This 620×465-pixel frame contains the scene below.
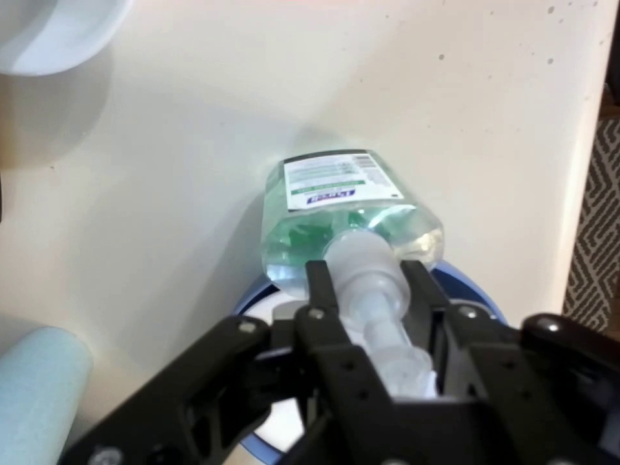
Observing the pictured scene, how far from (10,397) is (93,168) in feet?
0.458

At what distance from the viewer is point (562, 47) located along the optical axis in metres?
0.263

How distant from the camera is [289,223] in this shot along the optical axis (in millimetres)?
188

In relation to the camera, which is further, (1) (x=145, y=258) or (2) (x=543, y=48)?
(1) (x=145, y=258)

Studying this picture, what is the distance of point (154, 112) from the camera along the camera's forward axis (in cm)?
27.0

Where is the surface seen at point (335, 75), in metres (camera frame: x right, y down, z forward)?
(0.014, -0.088, 0.266)

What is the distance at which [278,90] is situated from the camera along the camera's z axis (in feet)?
0.879

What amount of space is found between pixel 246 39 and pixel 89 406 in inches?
11.50

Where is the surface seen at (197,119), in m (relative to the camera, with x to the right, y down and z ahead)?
(-0.065, -0.066, 0.273)

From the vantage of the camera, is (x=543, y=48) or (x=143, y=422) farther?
(x=543, y=48)

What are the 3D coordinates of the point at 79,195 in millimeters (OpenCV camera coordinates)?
(-145, -23, 289)

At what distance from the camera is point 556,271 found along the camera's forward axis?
1.040 feet

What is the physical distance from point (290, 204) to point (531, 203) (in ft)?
0.572

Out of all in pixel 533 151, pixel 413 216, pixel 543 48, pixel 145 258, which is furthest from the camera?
pixel 145 258

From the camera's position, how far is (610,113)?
1.196 m

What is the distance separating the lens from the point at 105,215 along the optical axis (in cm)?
29.4

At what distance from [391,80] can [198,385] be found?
8.57 inches

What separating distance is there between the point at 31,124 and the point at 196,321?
0.532 ft

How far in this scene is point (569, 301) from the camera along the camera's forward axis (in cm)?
140.6

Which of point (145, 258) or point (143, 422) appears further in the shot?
point (145, 258)

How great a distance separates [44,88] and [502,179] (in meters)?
0.272

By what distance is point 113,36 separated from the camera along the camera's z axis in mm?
254

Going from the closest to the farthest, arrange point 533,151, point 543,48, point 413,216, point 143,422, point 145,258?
1. point 143,422
2. point 413,216
3. point 543,48
4. point 533,151
5. point 145,258
